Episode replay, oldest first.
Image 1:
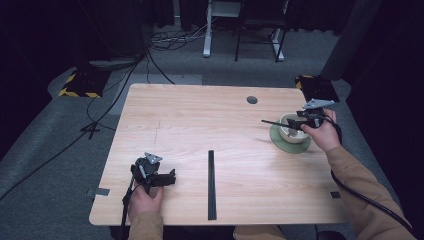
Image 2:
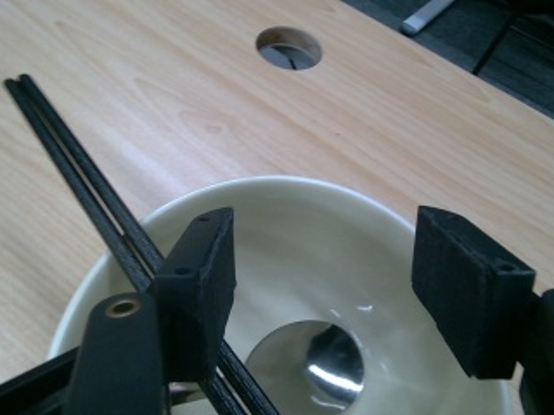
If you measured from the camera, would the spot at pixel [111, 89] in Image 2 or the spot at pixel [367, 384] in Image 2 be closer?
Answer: the spot at pixel [367, 384] in Image 2
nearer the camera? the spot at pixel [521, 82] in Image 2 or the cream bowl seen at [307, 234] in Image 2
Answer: the cream bowl seen at [307, 234] in Image 2
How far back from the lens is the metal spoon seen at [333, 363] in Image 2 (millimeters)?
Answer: 140 millimetres
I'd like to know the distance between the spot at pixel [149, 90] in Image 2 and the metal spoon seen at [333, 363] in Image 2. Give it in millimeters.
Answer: 192 millimetres
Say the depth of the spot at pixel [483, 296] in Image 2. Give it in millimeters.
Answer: 68 millimetres
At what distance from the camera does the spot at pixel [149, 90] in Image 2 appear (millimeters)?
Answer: 237 millimetres
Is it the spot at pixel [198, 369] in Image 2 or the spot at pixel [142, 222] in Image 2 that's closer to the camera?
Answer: the spot at pixel [198, 369] in Image 2
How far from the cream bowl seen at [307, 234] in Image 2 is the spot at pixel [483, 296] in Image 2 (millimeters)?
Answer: 80 millimetres
